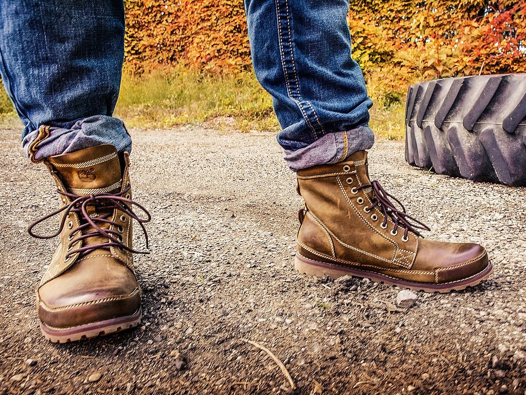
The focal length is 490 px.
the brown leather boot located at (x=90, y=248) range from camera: 61.4 centimeters
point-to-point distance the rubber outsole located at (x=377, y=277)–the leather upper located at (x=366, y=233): 6.7 centimeters
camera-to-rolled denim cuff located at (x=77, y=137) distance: 60.5 centimeters
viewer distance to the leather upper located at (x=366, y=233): 67.4 centimeters
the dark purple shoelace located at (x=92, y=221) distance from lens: 62.6 centimeters
